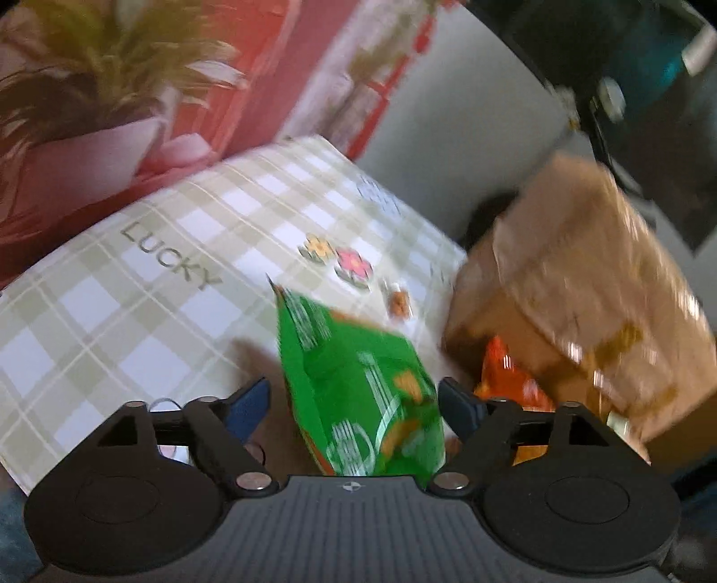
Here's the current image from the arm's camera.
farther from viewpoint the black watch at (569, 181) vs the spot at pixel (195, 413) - Not found.
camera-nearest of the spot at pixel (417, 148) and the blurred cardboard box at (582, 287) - The blurred cardboard box at (582, 287).
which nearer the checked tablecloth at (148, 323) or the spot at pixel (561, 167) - The checked tablecloth at (148, 323).
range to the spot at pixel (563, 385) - 26.9cm.
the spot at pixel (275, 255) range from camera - 26.1cm.
